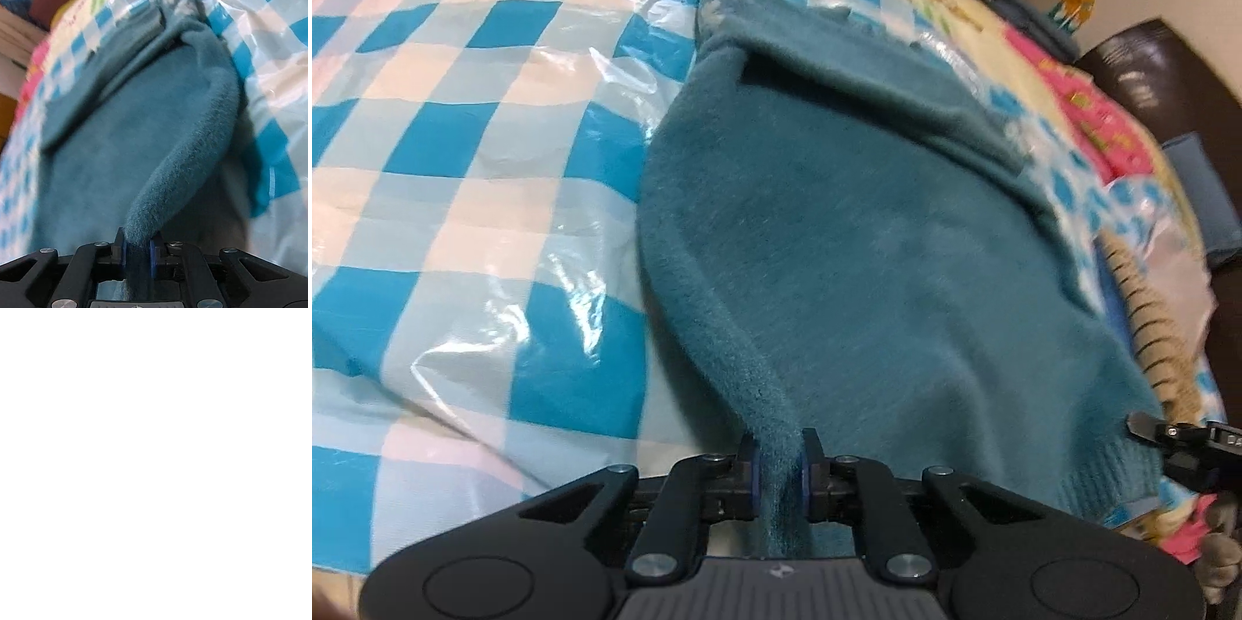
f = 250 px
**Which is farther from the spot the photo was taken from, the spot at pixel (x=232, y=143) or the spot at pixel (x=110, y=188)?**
the spot at pixel (x=110, y=188)

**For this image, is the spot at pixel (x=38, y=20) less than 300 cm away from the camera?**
yes

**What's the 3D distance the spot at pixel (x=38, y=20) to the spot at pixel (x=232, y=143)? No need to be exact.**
258 cm

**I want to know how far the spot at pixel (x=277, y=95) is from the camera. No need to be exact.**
16 cm

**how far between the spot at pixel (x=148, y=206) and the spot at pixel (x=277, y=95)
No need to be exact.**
12 cm

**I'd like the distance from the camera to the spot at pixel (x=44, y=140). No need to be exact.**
46 cm

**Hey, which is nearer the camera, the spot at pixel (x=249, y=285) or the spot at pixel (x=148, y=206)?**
the spot at pixel (x=249, y=285)

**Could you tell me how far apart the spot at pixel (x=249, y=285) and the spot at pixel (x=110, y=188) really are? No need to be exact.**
25 cm

